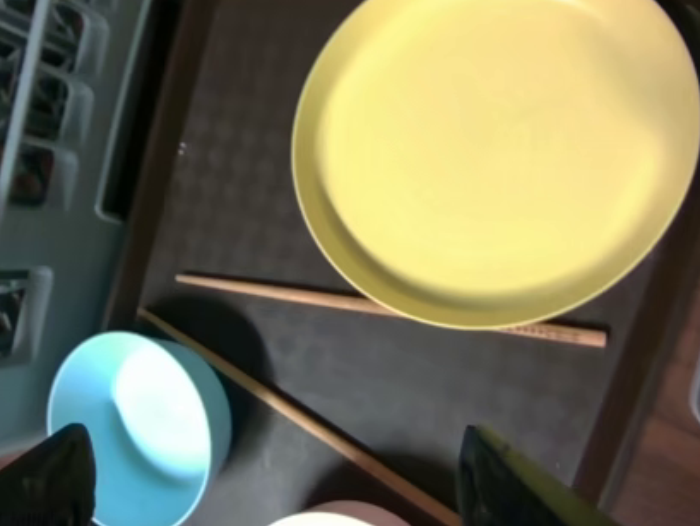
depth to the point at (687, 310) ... 27.3 centimetres
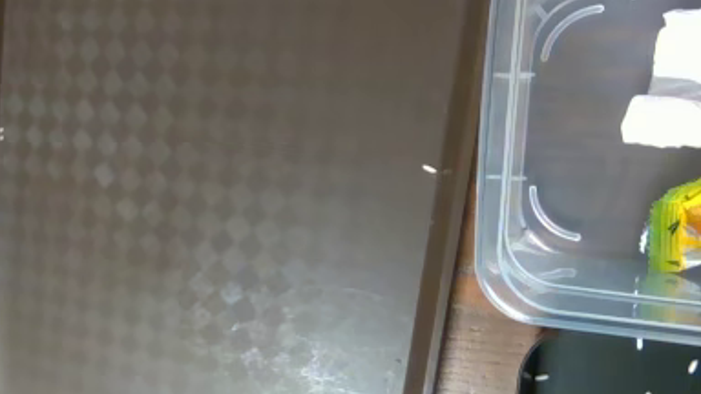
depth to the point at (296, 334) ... 30.9 centimetres
